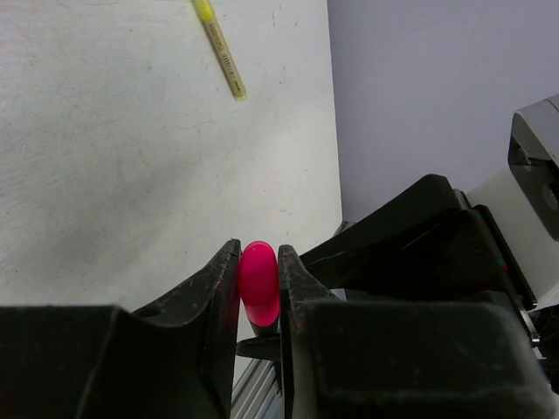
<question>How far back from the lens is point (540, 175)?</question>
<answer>About 130 millimeters</answer>
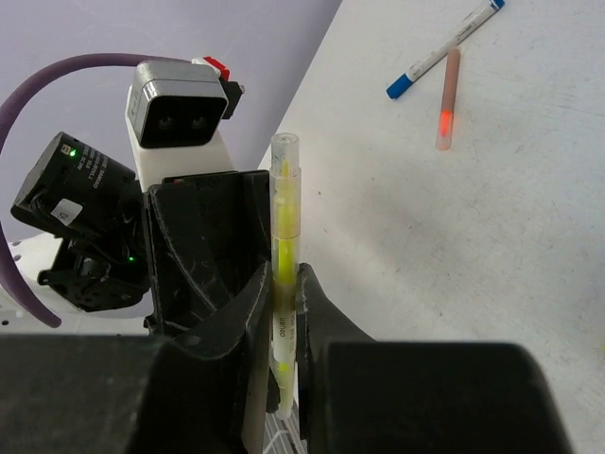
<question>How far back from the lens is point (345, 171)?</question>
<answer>About 501 millimeters</answer>
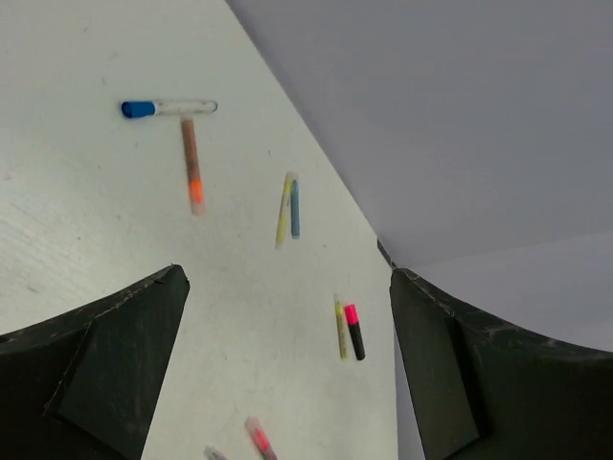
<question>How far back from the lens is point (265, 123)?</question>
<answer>About 612 millimeters</answer>
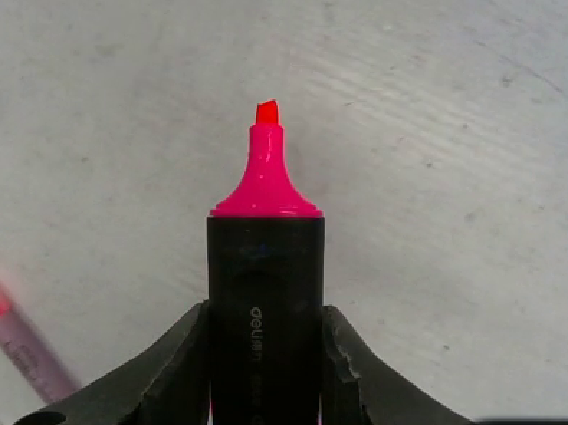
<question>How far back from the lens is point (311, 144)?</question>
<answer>About 201 millimeters</answer>
